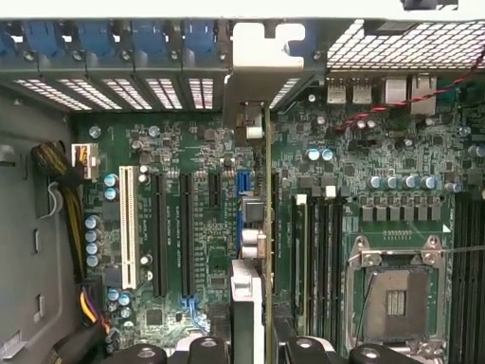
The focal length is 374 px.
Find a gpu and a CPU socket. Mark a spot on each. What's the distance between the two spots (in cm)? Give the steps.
Gpu: pixel (247, 329), depth: about 13.2 cm
CPU socket: pixel (397, 302), depth: about 28.0 cm
Difference in the image plane: about 12.5 cm
Depth difference = 28.0 - 13.2 = 14.8 cm
Distance = sqrt(difference in the image plane^2 + depth difference^2) = sqrt(12.5^2 + 14.8^2) = 19.4 cm
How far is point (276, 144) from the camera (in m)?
0.27
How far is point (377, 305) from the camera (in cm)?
27.9
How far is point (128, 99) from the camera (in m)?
0.22
